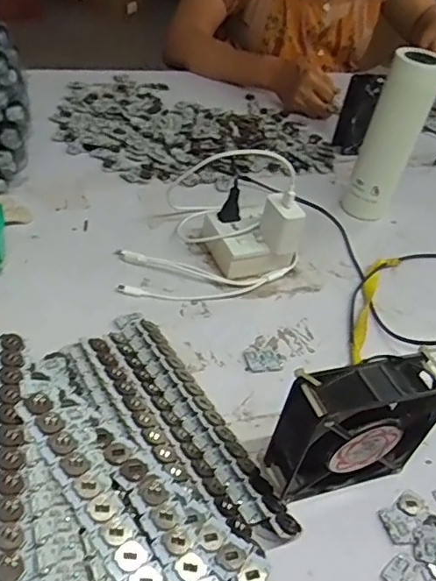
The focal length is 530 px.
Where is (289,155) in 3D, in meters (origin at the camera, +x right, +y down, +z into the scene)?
(0.116, -0.218, 0.877)

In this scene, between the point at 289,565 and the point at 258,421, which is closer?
the point at 289,565

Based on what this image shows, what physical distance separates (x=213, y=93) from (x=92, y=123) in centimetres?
28.8

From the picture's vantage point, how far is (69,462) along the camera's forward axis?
359mm

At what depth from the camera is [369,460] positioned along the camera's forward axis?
0.420 metres

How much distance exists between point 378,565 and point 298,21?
112.7 cm

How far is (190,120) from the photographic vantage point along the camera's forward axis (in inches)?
35.55

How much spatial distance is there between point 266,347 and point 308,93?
62.0 centimetres

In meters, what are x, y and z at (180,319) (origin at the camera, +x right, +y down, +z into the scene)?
(-0.041, 0.032, 0.569)

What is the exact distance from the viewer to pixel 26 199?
2.240 feet

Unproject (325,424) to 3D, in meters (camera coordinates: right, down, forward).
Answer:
(0.072, 0.090, 0.351)

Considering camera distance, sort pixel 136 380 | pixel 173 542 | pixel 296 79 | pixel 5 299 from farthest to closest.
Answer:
pixel 296 79, pixel 5 299, pixel 136 380, pixel 173 542

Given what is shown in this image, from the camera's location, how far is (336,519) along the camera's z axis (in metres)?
0.413

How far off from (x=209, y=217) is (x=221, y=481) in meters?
0.332

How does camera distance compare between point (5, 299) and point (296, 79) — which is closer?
point (5, 299)

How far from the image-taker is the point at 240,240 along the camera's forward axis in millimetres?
625

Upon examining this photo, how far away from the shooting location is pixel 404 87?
70.1cm

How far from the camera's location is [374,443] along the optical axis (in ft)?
1.322

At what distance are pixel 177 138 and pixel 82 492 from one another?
0.642 meters

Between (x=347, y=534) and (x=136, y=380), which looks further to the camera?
(x=136, y=380)

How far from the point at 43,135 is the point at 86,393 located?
51.8 cm

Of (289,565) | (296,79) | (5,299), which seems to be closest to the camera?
(289,565)

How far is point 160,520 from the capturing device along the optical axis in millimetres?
351
